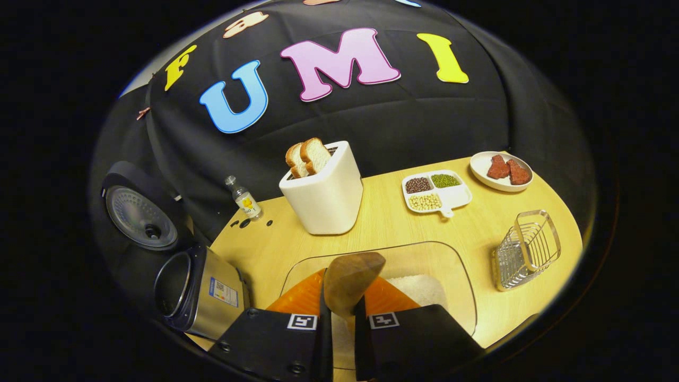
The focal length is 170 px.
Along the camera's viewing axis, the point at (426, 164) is 24 inches out.
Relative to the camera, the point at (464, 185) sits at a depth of 13 inches.
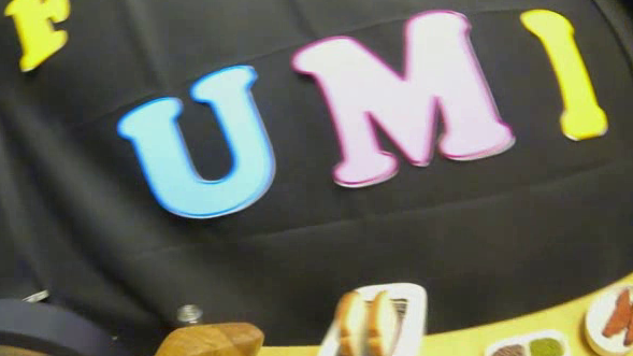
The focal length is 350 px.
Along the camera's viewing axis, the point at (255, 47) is 24 inches out.
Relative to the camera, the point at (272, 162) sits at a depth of 26 inches.
